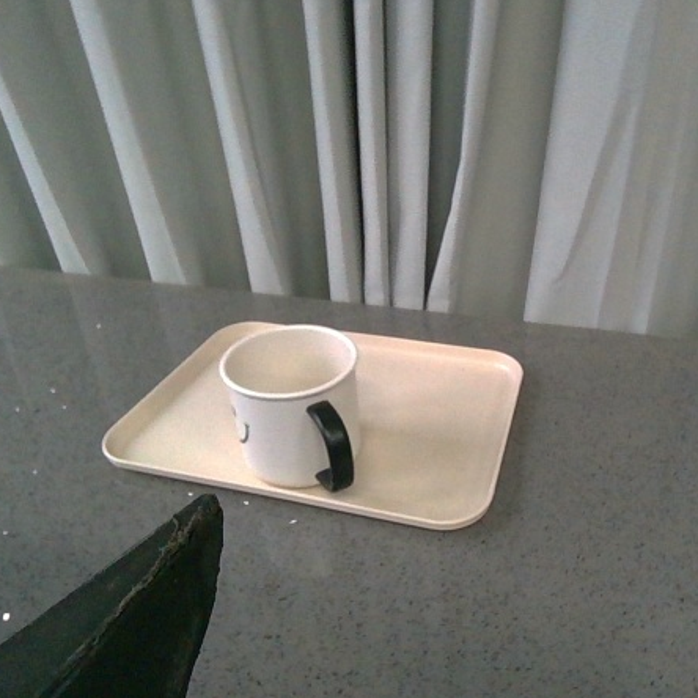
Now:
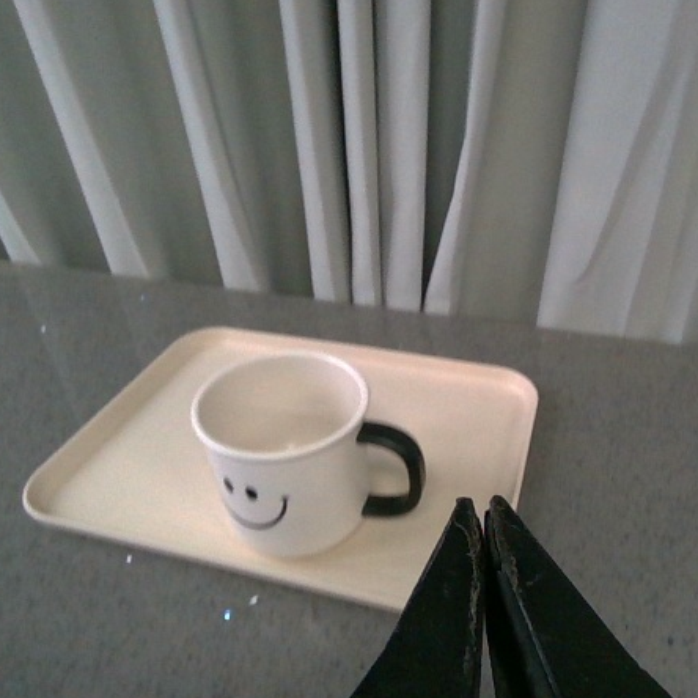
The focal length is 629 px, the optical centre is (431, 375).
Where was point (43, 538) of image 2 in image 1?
[118, 480]
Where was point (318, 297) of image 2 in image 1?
[334, 299]
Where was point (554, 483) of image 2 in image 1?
[535, 438]
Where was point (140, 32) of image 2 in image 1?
[189, 75]
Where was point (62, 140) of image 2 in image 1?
[114, 166]
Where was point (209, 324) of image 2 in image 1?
[241, 320]
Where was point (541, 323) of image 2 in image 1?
[527, 318]
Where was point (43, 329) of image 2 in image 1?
[98, 326]
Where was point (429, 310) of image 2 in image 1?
[431, 309]
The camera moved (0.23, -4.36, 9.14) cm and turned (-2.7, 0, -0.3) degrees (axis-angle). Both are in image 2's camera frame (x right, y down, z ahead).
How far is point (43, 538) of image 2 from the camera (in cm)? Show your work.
In image 1: (118, 480)
Lens distortion: small
Corrected for the turn = (118, 480) rotated by (2.7, 0, 0.3) degrees = (120, 448)
Shift in y = 448 - 538 = -90 px
Pixels from centre = 448 - 375 = 73 px
Depth = (focal length × move down - pixels from centre × move ahead) / shift = (629 × (-4.36) - 73 × 9.14) / (-90) = (-2742.44 - 667.22) / (-90) = -3409.66 / (-90) = 37.9 cm
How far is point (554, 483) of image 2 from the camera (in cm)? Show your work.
In image 1: (535, 438)
Lens distortion: small
Corrected for the turn = (535, 438) rotated by (2.7, 0, 0.3) degrees = (534, 409)
Shift in y = 409 - 483 = -74 px
Pixels from centre = 409 - 375 = 34 px
Depth = (focal length × move down - pixels from centre × move ahead) / shift = (629 × (-4.36) - 34 × 9.14) / (-74) = (-2742.44 - 310.76) / (-74) = -3053.2 / (-74) = 41.3 cm
